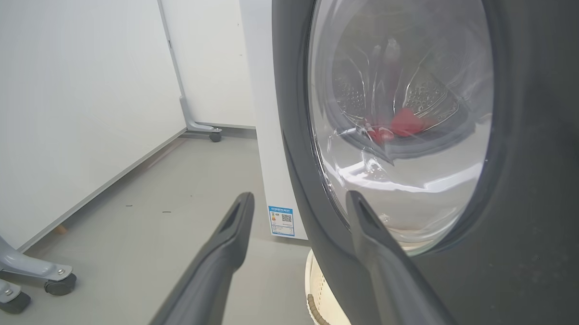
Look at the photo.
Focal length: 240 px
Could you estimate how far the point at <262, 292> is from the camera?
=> 20.9 in
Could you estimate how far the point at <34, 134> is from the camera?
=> 25.0 in
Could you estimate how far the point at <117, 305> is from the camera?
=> 20.4 in
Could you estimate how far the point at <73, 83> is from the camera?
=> 28.5 in
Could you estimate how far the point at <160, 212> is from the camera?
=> 30.5 in
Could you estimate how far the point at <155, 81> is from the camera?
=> 41.3 in
